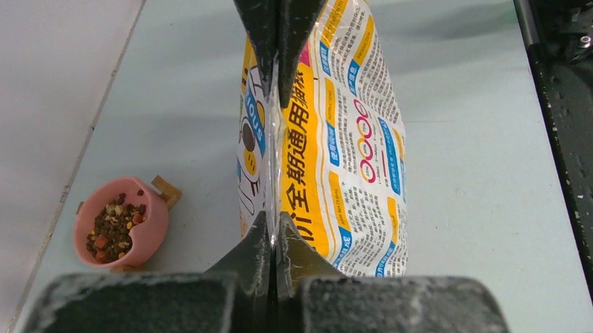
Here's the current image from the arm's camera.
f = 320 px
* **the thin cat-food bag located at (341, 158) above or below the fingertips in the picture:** above
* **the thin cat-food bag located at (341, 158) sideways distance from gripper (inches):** right by 1.7
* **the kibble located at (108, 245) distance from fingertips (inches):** 14.8
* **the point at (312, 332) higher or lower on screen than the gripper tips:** lower
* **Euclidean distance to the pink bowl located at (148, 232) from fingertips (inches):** 12.5
